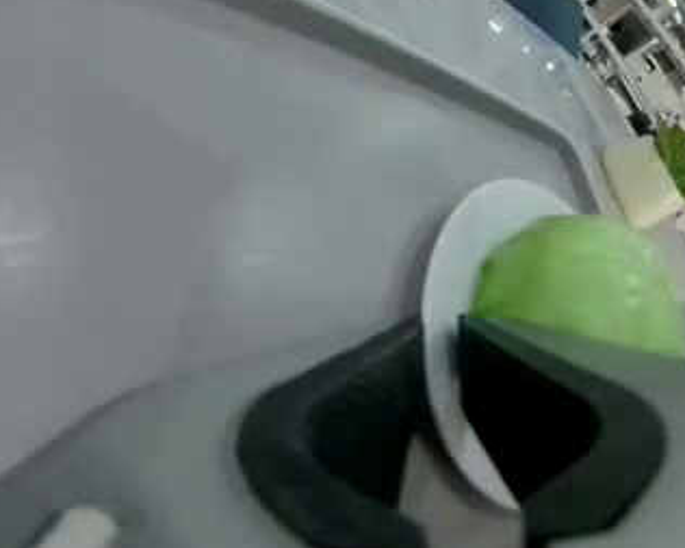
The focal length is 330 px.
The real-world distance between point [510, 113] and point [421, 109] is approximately 8 centimeters.
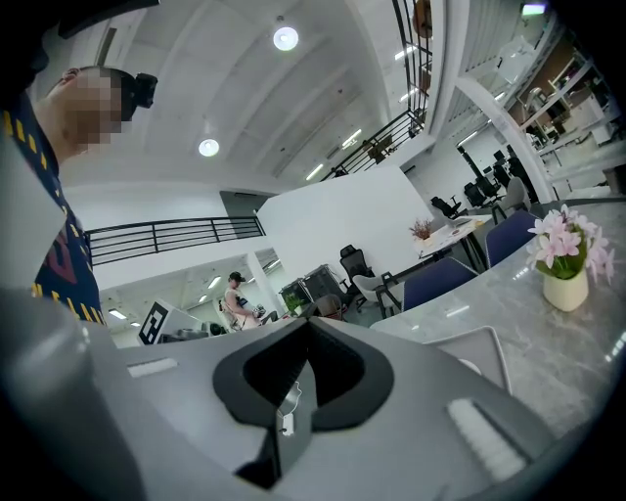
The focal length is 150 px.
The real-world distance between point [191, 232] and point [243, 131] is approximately 398 centimeters.
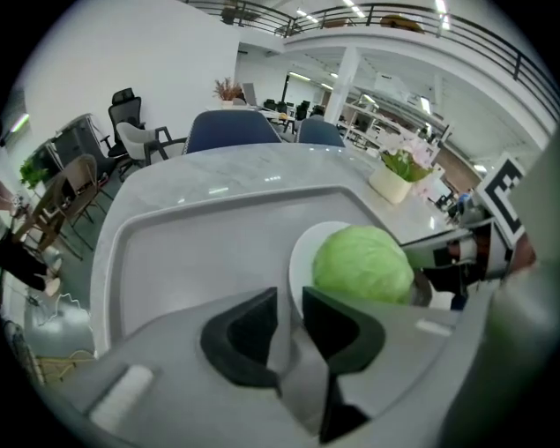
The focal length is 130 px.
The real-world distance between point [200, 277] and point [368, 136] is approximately 302 centimeters.
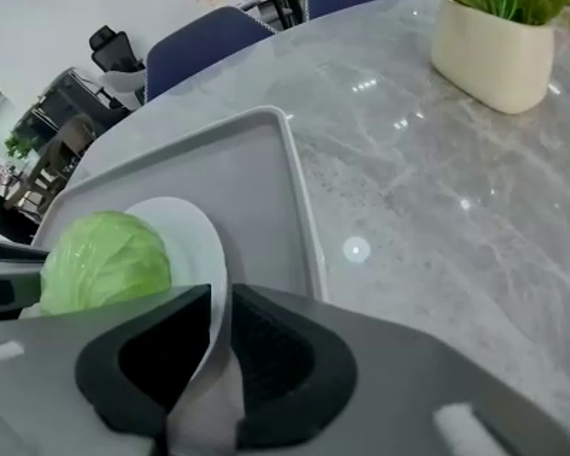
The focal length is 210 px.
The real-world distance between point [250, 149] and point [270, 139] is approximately 2 centimeters.
